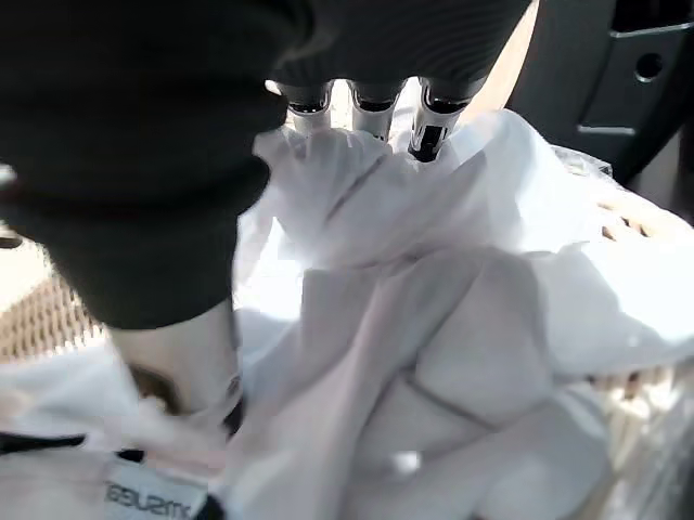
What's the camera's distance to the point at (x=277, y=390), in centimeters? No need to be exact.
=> 12
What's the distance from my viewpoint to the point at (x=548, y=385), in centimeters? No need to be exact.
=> 12
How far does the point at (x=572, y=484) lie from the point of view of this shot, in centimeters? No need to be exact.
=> 10
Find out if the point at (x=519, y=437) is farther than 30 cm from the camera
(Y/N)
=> N
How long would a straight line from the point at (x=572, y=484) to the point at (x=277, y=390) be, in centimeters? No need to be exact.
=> 10
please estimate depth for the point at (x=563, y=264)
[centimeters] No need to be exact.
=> 12
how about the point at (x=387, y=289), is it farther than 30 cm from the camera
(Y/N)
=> N
